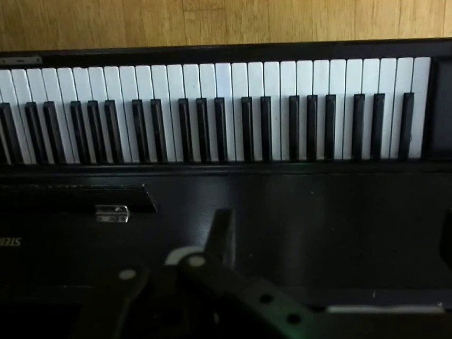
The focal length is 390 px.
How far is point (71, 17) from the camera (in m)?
1.241
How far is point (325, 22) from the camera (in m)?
1.216
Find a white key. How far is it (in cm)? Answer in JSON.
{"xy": [421, 62], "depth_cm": 53.9}
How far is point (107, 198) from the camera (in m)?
0.505
